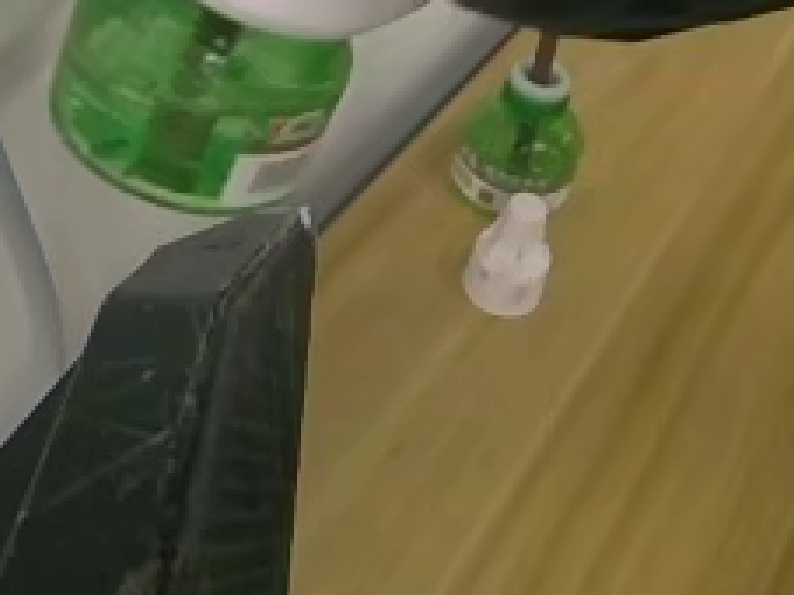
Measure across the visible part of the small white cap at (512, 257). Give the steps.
Physical size ≈ 4.2 cm
Opposite edges: (490, 314), (537, 197)
Size in the image = √((537 - 490)² + (314 - 197)²) = 126 px
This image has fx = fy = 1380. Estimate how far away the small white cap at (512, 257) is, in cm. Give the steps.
Depth = focal length · physical size / size in the image = 1380 · 4.2 / 126 = 46.0 cm
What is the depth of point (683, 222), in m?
0.494
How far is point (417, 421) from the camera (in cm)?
40.9
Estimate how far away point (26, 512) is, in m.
0.066
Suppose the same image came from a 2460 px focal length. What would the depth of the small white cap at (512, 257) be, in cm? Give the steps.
Depth = focal length · physical size / size in the image = 2460 · 4.2 / 126 = 82.0 cm
